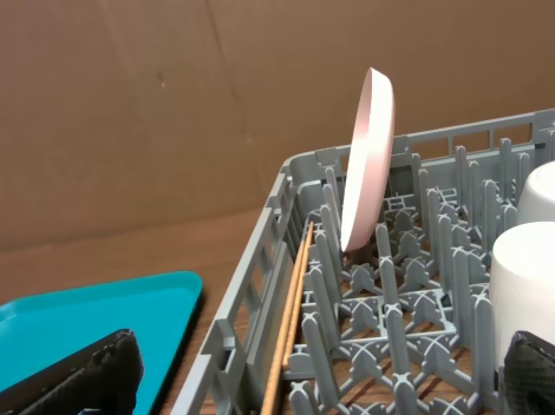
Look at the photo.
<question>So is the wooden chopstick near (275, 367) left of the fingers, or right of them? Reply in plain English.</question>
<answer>Going by the photo, left.</answer>
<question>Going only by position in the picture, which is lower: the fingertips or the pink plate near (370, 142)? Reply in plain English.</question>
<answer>In the picture, the fingertips appear lower than the pink plate near (370, 142).</answer>
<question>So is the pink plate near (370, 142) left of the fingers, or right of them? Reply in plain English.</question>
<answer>Going by the photo, right.</answer>
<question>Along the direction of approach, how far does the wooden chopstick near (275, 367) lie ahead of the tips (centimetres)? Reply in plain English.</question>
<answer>14.3 centimeters more.</answer>
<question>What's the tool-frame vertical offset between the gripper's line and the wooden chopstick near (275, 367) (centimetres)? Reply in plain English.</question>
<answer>Around 15.8 centimeters down, I think.</answer>
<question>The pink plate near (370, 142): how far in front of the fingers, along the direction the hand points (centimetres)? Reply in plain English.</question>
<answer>Roughly 22.6 centimeters ahead of the tips.</answer>
